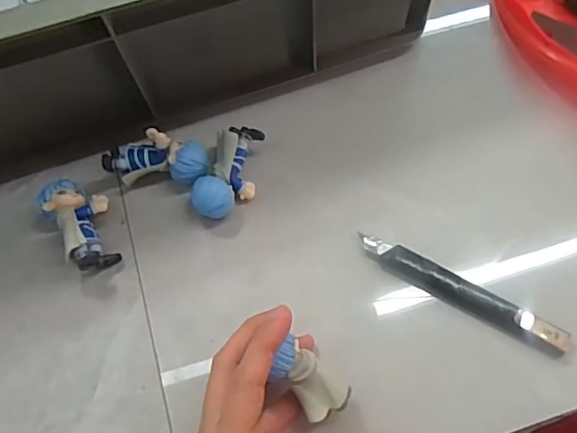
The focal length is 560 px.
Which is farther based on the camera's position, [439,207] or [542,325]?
[439,207]

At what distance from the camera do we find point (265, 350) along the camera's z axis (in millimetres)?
274

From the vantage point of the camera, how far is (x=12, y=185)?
15.57 inches

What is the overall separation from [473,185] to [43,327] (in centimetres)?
28.7

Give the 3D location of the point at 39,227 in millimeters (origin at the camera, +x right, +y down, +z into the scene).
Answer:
(-161, 7, 378)

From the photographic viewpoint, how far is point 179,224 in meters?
0.37

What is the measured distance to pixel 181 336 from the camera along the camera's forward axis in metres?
0.35

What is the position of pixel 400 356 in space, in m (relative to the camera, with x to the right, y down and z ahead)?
(0.067, 0.083, 0.331)

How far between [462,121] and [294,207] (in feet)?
0.45

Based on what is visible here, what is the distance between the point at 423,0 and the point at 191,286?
249 mm

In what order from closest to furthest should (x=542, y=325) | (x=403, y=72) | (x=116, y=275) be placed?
1. (x=542, y=325)
2. (x=116, y=275)
3. (x=403, y=72)

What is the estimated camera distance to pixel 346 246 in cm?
35.8

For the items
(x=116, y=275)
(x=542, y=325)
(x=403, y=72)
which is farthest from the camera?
(x=403, y=72)

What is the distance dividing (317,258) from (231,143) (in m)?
0.09

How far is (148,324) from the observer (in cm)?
34.9

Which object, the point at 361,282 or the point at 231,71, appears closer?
the point at 361,282

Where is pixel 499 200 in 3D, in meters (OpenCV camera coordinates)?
(0.140, -0.011, 0.366)

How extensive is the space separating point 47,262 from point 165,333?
92mm

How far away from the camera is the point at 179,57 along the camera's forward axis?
37.6 cm

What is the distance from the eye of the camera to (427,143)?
1.273 ft

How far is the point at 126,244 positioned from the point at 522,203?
0.26 m

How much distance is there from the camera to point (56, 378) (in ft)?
1.10

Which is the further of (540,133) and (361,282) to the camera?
(540,133)
